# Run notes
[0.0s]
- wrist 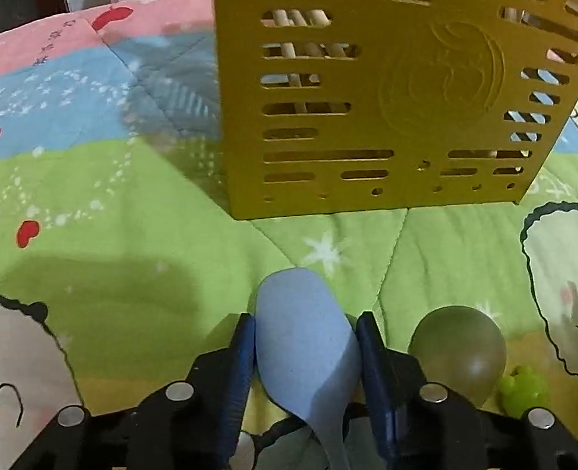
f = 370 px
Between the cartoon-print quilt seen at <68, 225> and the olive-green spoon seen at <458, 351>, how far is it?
16.7 centimetres.

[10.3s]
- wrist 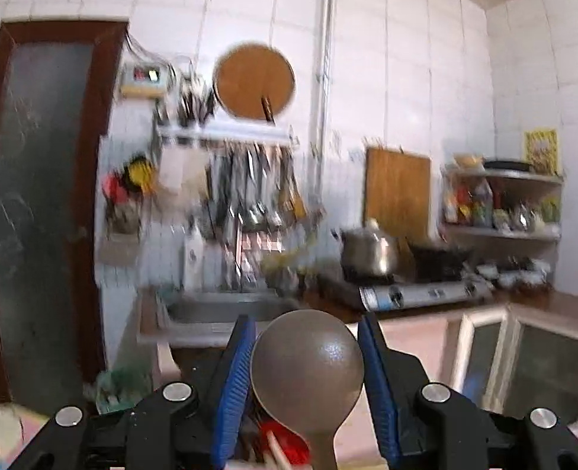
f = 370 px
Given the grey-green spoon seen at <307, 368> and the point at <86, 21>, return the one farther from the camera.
The point at <86, 21>.

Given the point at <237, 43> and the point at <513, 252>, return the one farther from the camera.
The point at <513, 252>.

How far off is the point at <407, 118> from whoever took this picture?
183.7 centimetres.

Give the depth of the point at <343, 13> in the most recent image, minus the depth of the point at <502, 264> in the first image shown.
150.2 centimetres.

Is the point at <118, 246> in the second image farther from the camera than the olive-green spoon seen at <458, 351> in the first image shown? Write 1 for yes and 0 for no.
1

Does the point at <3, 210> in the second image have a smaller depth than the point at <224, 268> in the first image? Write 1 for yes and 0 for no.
0

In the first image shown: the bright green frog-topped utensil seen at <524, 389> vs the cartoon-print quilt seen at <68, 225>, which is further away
The cartoon-print quilt.

